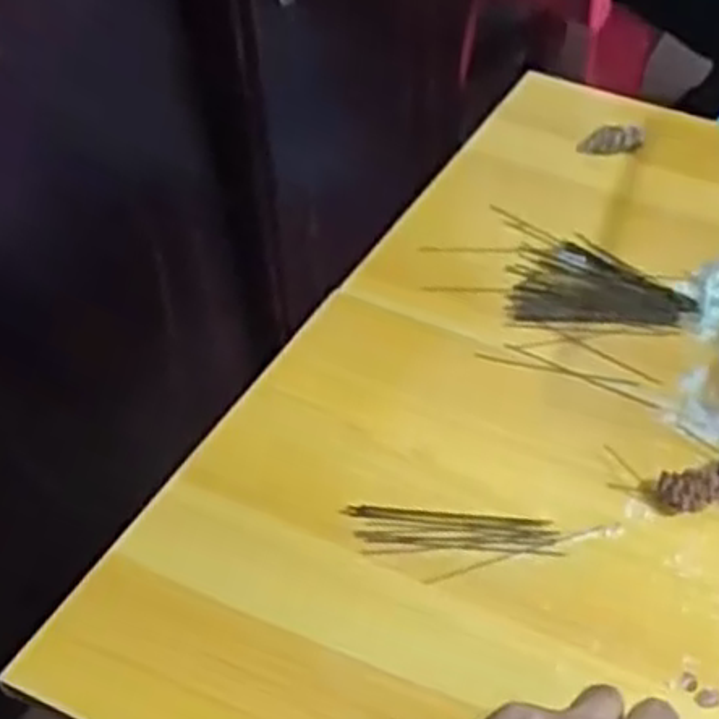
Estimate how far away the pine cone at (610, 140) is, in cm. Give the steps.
Opposite edges: (579, 142), (644, 141)
True size ≈ 4.6 cm
Size in the image = sqrt((644 - 579)^2 + (142 - 141)^2) = 65 px
Focal length ≈ 1060 px
Depth = focal length * true size / size in the image = 1060 * 4.6 / 65 = 75.0 cm
